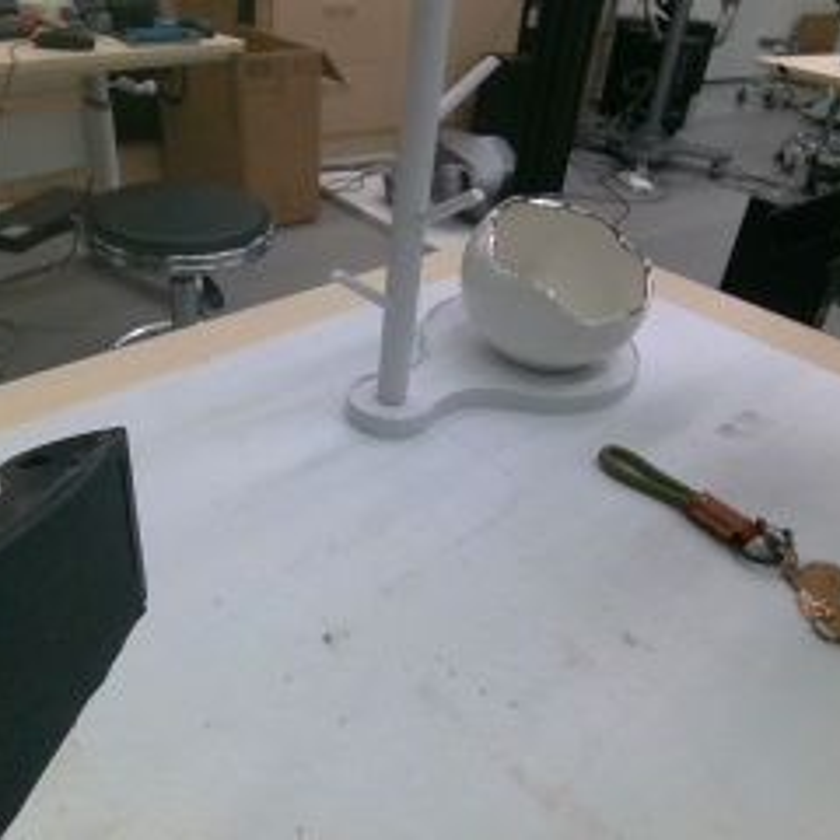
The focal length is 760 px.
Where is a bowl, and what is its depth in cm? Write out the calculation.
Location: (530, 285)
Opposite edges: (471, 246), (634, 327)
Span in the image = sqrt((634 - 471)**2 + (327 - 246)**2) = 182 px
Actual span ~ 12.3 cm
Distance from the camera = focal length * actual span / span in the image = 760 * 12.3 / 182 = 51.4 cm
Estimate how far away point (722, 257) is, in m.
2.824
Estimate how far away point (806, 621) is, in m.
0.394
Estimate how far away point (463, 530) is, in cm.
42.5
